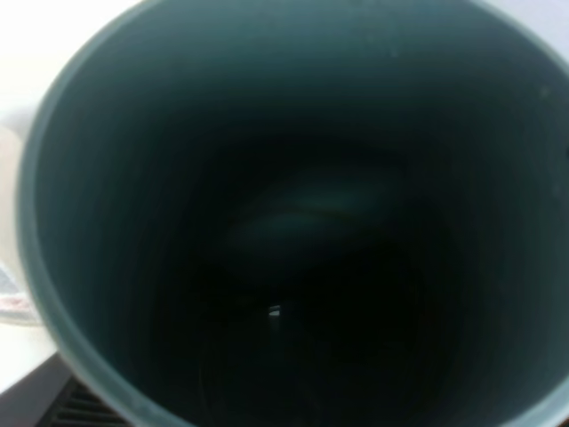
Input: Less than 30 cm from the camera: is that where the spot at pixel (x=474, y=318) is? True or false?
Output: True
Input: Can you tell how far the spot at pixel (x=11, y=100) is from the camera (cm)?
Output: The spot at pixel (x=11, y=100) sits about 33.0 cm away.
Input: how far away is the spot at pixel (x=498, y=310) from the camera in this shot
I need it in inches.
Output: About 4.2 in.
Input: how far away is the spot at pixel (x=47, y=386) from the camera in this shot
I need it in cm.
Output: The depth is 8.4 cm.
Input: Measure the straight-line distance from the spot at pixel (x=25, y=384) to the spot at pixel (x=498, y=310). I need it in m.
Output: ~0.085 m
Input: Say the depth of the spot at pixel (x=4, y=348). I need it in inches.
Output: Roughly 11.1 in from the viewpoint.
